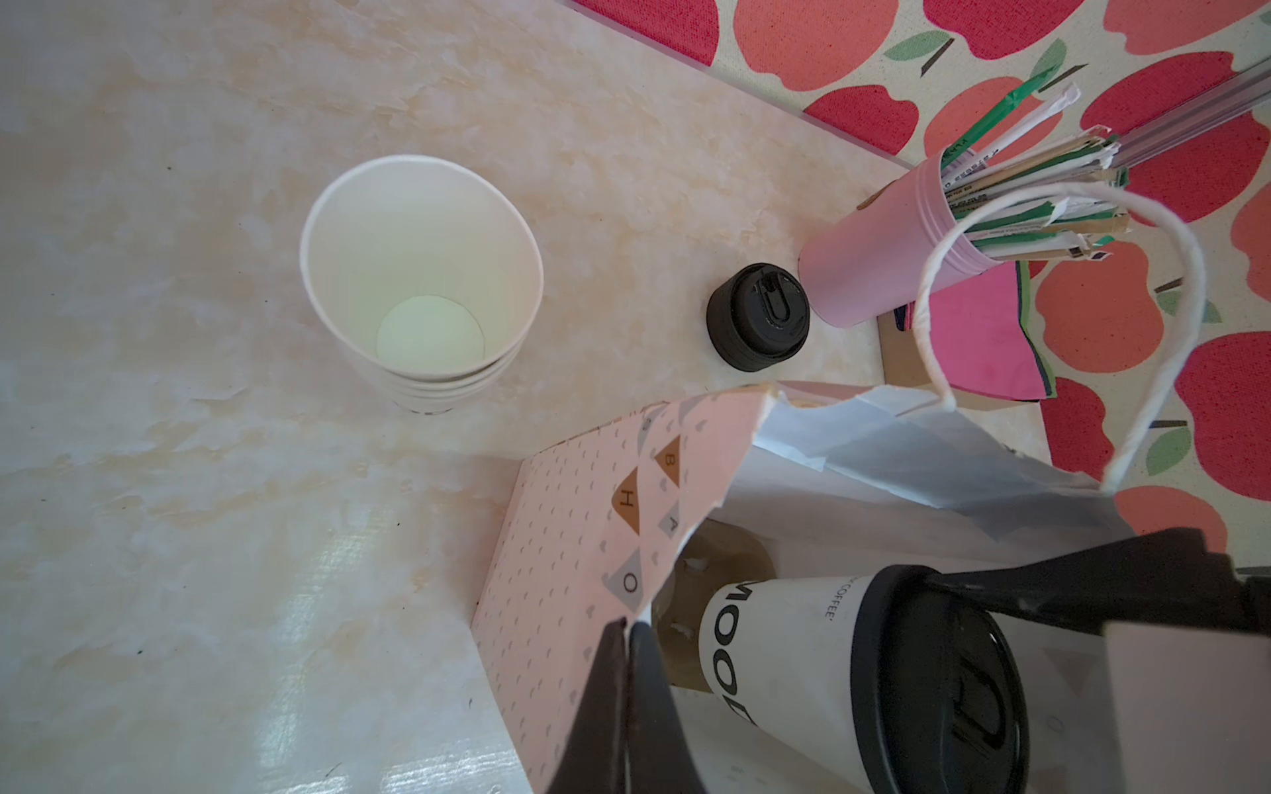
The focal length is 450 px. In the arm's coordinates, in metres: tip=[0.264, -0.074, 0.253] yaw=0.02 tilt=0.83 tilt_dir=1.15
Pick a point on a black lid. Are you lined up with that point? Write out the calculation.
Black lid: at (756, 309)
Going straight down, the gripper lands at: (564, 604)
Gap right in the image ≈ 0.213 m
Gap up in the image ≈ 0.189 m
Image right, in the arm's axes = (cos(yaw), sin(yaw)) = (cos(0.02), sin(0.02)) = (1.000, 0.020)
Image up, in the arm's axes = (-sin(yaw), cos(yaw)) = (-0.020, 1.000)
Move = gap right × image right + gap up × image up = 0.213 × (1.000, 0.020) + 0.189 × (-0.020, 1.000) = (0.209, 0.193) m
Goal = tip + move = (0.264, -0.074) + (0.209, 0.193) = (0.473, 0.119) m
Length of the move = √(0.209² + 0.193²) = 0.284 m
Lined up (within 0.02 m)? 0.284 ≥ 0.02, so no
